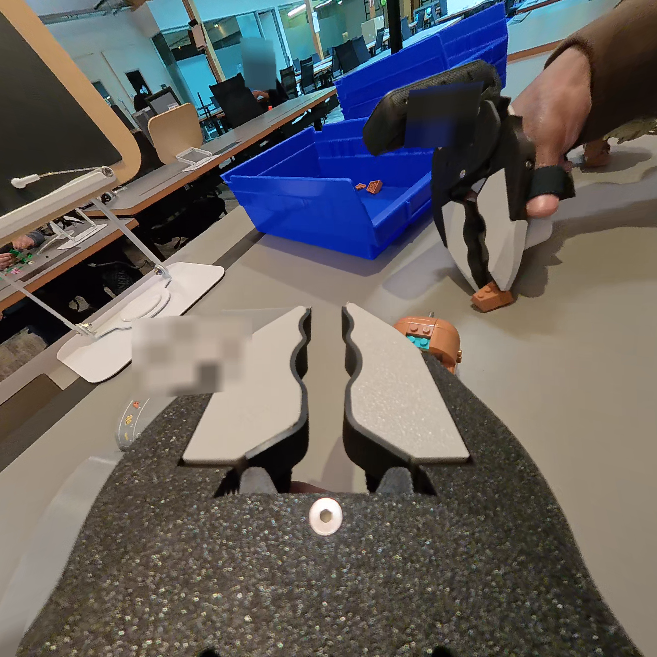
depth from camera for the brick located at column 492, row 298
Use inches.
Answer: 9.1 inches.
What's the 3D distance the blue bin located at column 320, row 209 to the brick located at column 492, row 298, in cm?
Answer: 21.4 centimeters.
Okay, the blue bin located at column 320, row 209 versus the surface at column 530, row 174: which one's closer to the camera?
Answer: The surface at column 530, row 174.
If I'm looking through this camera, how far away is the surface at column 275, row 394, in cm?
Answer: 7.9 centimeters.
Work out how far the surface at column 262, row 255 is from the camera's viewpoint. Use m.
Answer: 0.437 meters.
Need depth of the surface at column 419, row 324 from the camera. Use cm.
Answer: 18.7 centimeters.
